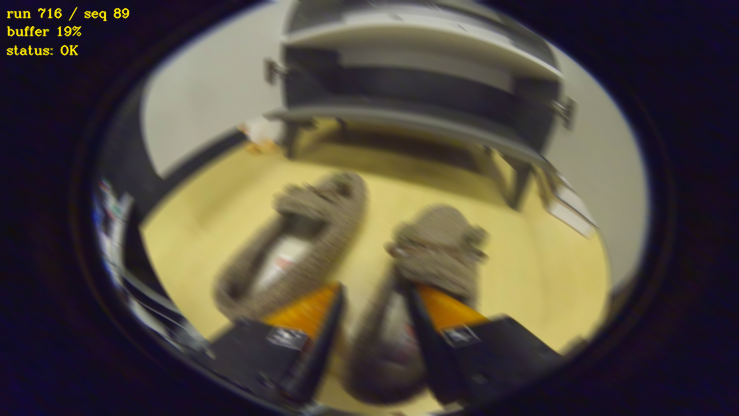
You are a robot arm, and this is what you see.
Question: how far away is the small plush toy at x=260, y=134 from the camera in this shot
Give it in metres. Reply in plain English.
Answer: Its depth is about 0.391 m.

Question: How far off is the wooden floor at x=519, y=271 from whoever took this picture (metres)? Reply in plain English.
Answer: The camera is 0.195 m from the wooden floor at x=519, y=271.

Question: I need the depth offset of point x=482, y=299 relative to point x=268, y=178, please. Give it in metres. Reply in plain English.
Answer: Something like -0.157 m.

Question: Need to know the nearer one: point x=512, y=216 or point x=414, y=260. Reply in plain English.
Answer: Should be point x=414, y=260.

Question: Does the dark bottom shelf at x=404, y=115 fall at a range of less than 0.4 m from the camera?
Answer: yes

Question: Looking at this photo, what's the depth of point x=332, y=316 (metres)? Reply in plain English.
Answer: Point x=332, y=316 sits about 0.096 m away.

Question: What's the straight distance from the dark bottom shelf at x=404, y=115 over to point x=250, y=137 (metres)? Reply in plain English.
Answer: They're about 0.429 m apart.

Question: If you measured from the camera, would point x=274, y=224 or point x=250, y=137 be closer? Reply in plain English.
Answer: The nearer one is point x=274, y=224.

